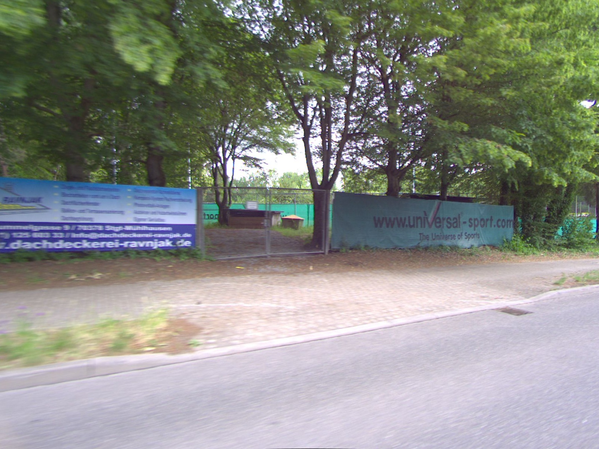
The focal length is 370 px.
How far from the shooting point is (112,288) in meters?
6.93

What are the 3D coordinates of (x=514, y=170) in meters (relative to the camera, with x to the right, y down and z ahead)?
(6.80, -1.63, 11.40)

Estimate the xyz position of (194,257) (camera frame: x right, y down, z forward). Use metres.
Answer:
(-2.85, 0.86, 10.10)

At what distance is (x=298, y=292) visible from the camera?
7257 millimetres

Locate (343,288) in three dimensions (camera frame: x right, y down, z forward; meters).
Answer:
(0.93, 1.29, 7.66)

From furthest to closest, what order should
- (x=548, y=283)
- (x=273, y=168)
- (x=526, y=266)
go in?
(x=273, y=168), (x=526, y=266), (x=548, y=283)

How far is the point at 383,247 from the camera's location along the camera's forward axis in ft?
42.3

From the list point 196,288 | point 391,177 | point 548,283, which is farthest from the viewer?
point 391,177

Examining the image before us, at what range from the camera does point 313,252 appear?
12108mm

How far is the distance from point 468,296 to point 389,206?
6.48 m

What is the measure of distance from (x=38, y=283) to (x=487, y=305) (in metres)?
8.39

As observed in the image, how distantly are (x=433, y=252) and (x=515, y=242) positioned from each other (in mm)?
5753

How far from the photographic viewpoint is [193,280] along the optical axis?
7738mm

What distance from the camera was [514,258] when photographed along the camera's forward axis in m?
13.6

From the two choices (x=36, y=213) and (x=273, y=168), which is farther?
(x=273, y=168)

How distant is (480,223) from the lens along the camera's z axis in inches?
630

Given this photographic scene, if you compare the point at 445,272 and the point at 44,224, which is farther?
the point at 445,272

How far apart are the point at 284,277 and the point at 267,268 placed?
101cm

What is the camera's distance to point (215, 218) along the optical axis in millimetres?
28054

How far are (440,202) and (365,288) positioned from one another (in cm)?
842

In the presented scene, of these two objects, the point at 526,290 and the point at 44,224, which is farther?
the point at 44,224

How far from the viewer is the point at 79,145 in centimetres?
844

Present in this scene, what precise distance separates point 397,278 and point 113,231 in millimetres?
7152
